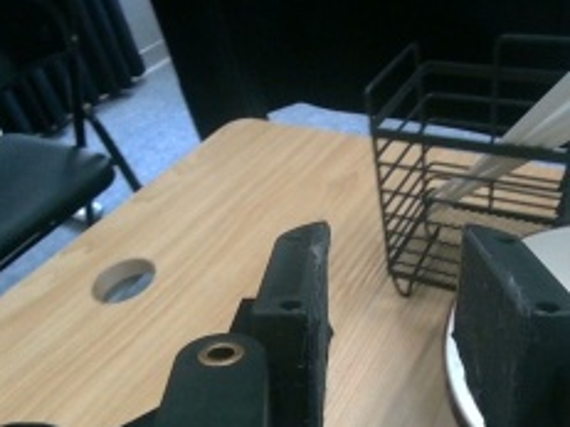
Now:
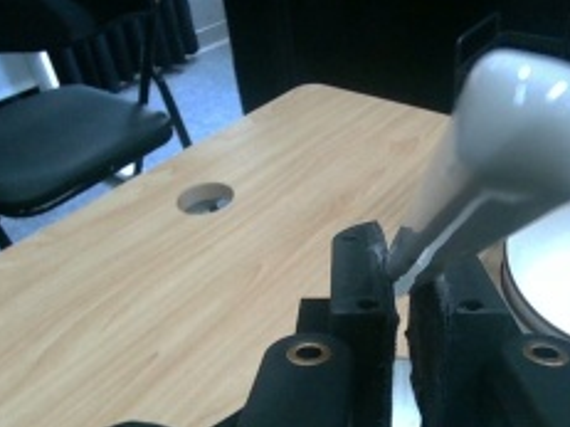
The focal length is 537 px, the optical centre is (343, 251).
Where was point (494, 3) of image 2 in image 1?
out of view
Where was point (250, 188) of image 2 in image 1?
[175, 260]
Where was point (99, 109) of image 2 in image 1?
[35, 158]
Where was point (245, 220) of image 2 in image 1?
[170, 302]
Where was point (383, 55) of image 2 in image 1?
[331, 57]
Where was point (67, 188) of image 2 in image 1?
[6, 253]
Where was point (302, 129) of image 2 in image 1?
[231, 177]
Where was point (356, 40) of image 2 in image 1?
[302, 45]
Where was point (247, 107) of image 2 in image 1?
[198, 129]
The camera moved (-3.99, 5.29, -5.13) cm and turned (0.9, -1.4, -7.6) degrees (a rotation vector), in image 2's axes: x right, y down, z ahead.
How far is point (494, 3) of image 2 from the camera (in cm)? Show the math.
Same point in image 1: out of view, so can't triangulate
Depth ~ 124.3 cm
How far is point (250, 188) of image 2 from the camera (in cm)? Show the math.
Same point in image 1: (175, 260)
Lens distortion: small
Corrected for the turn = (175, 260) rotated by (-0.9, 1.4, 7.6) degrees = (189, 247)
Parallax in x = 189 - 250 = -61 px
Pixels from centre = 189 - 343 = -154 px
Depth = (focal length * move right - pixels from centre * move ahead) / parallax = (537 * (-3.99) - (-154) * (-5.13)) / (-61) = (-2142.63 - 790.02) / (-61) = -2932.65 / (-61) = 48.1 cm
